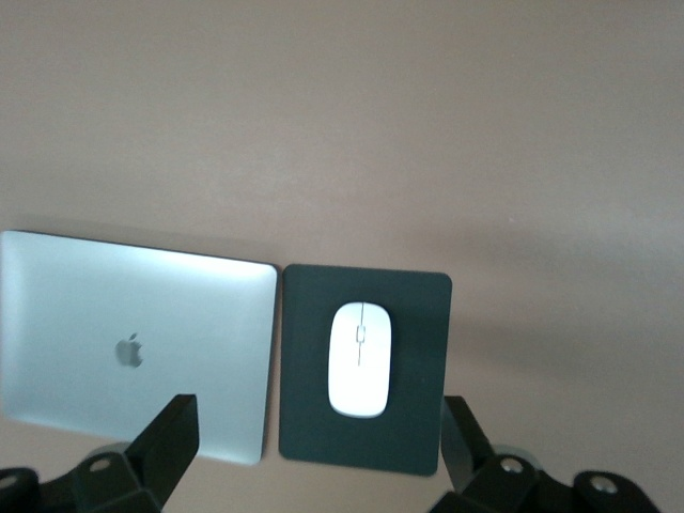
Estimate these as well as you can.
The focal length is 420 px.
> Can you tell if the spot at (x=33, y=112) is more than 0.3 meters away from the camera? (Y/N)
Y.
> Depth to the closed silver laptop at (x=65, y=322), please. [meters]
About 0.432 meters.
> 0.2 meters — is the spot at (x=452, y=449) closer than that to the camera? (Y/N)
Y.
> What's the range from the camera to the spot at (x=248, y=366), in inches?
About 16.2 inches.
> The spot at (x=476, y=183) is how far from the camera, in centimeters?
About 37.8 centimeters.
